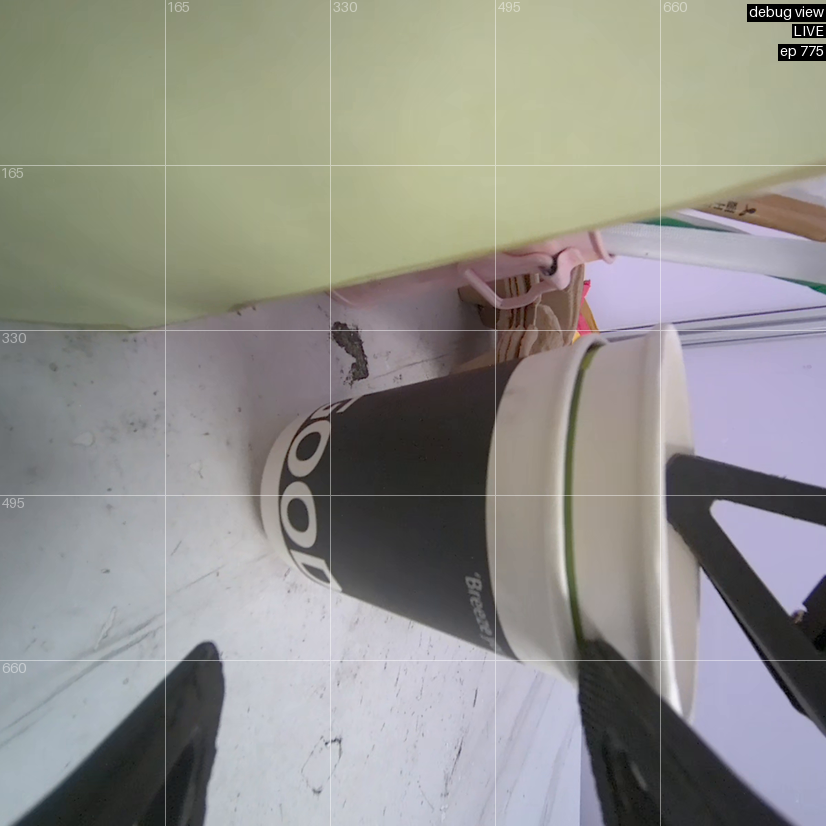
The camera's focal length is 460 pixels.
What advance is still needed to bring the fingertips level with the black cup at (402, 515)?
Close to 3.3 cm.
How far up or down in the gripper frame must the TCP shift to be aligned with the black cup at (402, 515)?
Shift 1.1 cm up to line up.
